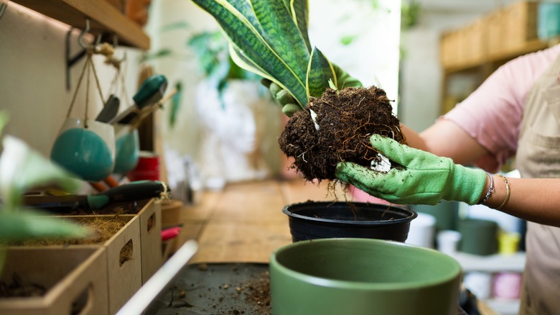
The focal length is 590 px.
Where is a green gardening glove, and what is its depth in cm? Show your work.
Position in the image: (414, 176)
Edges: (337, 166), (483, 186)
Apparent size = √((483 - 337)² + (186 - 166)²) = 147 px
Actual size ≈ 20.7 cm
Distance = focal length × actual size / apparent size = 590 × 20.7 / 147 = 83.1 cm
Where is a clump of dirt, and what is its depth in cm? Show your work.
Position in the image: (339, 131)
Edges: (286, 154), (390, 106)
Apparent size = √((390 - 286)² + (154 - 106)²) = 115 px
Actual size ≈ 16.0 cm
Distance = focal length × actual size / apparent size = 590 × 16.0 / 115 = 82.1 cm
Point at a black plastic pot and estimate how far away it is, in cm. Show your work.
Position in the image: (348, 220)
Edges: (282, 211), (410, 221)
Apparent size = √((410 - 282)² + (221 - 211)²) = 128 px
Actual size ≈ 17.8 cm
Distance = focal length × actual size / apparent size = 590 × 17.8 / 128 = 82.0 cm
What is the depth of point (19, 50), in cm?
95.2
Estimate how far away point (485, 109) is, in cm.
117.9
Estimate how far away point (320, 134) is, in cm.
81.6
